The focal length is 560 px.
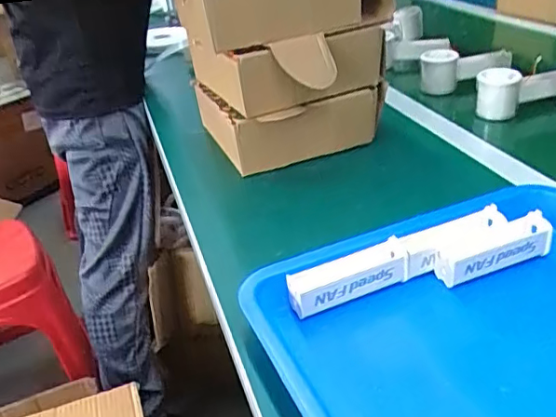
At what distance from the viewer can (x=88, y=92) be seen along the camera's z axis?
1.035 meters

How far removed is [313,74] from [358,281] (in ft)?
1.071

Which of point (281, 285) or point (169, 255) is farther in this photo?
point (169, 255)

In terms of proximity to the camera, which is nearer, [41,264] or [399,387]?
[399,387]

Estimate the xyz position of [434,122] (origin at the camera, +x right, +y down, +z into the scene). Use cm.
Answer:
(23.2, -12.8, 82.5)

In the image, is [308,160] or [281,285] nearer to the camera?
[281,285]

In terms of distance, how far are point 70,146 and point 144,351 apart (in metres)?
0.430

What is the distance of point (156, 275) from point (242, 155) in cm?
50.8

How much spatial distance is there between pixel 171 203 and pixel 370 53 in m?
0.873

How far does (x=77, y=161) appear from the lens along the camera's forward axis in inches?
41.01

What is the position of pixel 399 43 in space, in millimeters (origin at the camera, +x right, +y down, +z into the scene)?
(257, -351, 1178)

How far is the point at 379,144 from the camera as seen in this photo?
2.378 ft

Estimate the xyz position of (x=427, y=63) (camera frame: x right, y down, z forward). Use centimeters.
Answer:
(24.9, -24.0, 92.1)

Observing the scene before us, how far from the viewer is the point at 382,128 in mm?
738

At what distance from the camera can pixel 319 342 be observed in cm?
46.2

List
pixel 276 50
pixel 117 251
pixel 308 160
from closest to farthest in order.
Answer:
pixel 276 50 < pixel 308 160 < pixel 117 251

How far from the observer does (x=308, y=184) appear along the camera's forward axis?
71.0 cm

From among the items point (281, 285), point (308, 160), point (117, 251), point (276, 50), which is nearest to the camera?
point (281, 285)

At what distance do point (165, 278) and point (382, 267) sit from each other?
0.753 m

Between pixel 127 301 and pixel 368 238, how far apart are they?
70.7cm

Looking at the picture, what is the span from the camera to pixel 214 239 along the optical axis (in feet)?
2.487

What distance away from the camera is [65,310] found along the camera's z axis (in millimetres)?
1181

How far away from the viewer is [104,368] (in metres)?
1.117
